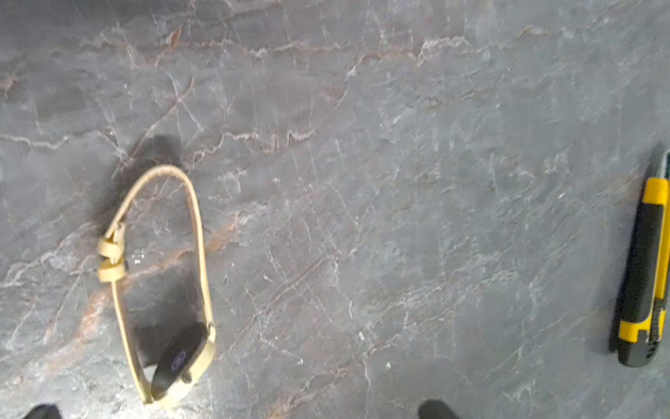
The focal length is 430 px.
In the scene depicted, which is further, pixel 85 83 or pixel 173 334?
pixel 173 334

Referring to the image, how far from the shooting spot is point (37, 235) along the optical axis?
151 millimetres

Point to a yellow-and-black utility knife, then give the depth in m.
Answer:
[648,276], 0.405 m

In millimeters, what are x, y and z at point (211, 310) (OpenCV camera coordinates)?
(-61, 46, 202)

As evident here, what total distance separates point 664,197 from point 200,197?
37.9cm

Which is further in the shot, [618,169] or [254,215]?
[618,169]

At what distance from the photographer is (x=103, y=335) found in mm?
173

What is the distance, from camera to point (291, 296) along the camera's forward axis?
0.229m

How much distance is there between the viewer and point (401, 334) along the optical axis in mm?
279

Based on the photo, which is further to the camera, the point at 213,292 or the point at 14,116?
the point at 213,292

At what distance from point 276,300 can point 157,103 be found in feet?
0.365

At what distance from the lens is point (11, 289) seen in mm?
149

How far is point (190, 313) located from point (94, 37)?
12.4 centimetres

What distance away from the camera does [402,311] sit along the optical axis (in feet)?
0.909

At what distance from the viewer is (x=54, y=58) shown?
0.479 ft

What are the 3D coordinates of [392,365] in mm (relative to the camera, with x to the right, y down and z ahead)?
(32, 89, 279)

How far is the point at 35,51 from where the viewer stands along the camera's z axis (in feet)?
0.465

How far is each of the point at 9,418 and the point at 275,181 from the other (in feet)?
0.503
